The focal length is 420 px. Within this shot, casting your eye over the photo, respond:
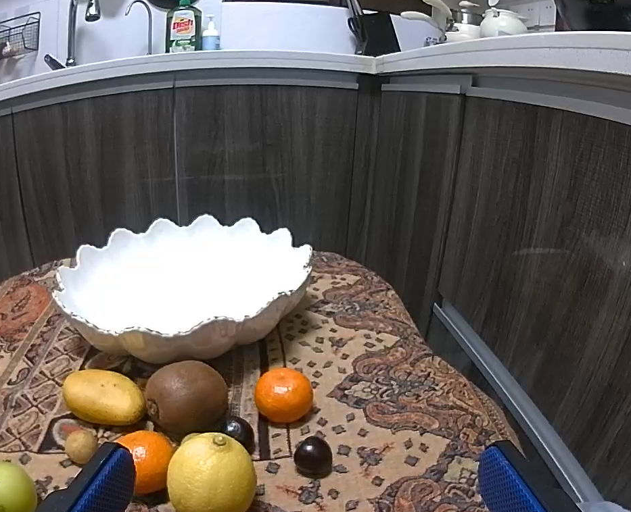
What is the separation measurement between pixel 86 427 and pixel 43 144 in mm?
777

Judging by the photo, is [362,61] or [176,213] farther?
[176,213]

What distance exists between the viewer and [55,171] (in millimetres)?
814

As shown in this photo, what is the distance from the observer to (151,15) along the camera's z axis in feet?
3.718

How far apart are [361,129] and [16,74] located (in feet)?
4.144

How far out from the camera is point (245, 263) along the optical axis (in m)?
0.526

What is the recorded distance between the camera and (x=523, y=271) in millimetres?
431

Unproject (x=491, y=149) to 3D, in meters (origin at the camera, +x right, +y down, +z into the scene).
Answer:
(0.220, -0.141, 0.486)

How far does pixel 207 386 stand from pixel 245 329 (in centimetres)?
7.1

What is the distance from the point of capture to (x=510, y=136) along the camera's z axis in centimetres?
44.3

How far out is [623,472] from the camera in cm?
25.1

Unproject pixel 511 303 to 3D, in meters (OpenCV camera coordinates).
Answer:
(0.230, 0.049, 0.451)

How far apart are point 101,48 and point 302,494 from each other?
1458 mm

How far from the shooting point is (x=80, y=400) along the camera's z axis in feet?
0.897

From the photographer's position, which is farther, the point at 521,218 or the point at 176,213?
the point at 176,213

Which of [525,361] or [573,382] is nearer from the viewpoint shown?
[573,382]

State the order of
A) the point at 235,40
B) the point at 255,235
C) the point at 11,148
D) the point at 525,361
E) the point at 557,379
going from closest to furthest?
1. the point at 557,379
2. the point at 525,361
3. the point at 255,235
4. the point at 11,148
5. the point at 235,40

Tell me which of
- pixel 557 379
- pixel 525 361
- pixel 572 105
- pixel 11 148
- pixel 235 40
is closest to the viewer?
pixel 572 105

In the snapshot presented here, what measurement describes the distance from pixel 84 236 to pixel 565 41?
977 mm

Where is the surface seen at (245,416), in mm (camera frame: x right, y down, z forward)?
(-56, 126, 311)

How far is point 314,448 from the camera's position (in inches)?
10.04

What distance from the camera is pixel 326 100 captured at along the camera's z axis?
87.6cm

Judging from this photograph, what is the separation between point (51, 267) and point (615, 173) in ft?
2.366
